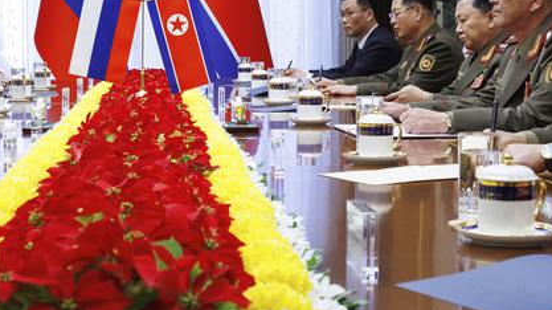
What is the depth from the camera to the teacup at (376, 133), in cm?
312.3
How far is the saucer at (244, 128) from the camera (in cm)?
400.4
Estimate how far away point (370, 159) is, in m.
3.078
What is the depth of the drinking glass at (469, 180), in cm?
218.6
